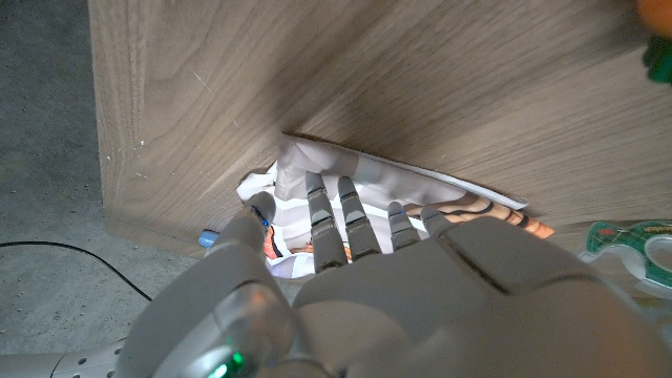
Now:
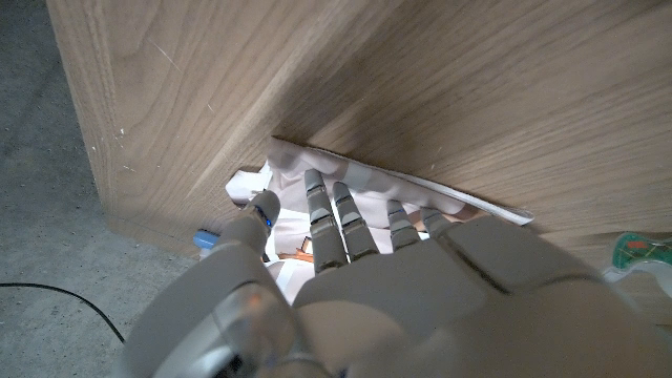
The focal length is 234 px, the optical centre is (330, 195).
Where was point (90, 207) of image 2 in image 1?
[85, 210]
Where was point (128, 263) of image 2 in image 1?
[127, 264]
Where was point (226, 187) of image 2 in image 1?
[237, 190]
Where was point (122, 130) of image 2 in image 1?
[142, 142]
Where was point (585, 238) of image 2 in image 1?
[564, 227]
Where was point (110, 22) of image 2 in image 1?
[152, 52]
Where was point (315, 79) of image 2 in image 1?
[338, 101]
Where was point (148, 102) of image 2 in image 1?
[175, 118]
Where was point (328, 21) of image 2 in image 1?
[355, 57]
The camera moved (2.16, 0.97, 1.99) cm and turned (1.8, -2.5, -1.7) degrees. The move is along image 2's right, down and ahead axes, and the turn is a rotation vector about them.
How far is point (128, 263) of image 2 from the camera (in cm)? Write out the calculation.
Match in image 1: (127, 264)
Lens distortion: small
Without the rotation = (127, 264) rotated by (-1.8, 2.5, 1.7) degrees = (141, 264)
Disparity in x = 141 - 128 = 13 px
Pixels from centre = 141 - 330 = -189 px
Depth = (focal length × move right - pixels from centre × move ahead) / disparity = (234 × 2.16 - (-189) × 1.99) / 13 = (505.44 - (-376.11)) / 13 = 881.55 / 13 = 67.8 cm
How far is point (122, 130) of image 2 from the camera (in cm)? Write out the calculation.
Match in image 1: (142, 142)
Lens distortion: small
Without the rotation = (142, 142) rotated by (-1.8, 2.5, 1.7) degrees = (161, 146)
Disparity in x = 161 - 122 = 39 px
Pixels from centre = 161 - 330 = -169 px
Depth = (focal length × move right - pixels from centre × move ahead) / disparity = (234 × 2.16 - (-169) × 1.99) / 39 = (505.44 - (-336.31)) / 39 = 841.75 / 39 = 21.6 cm
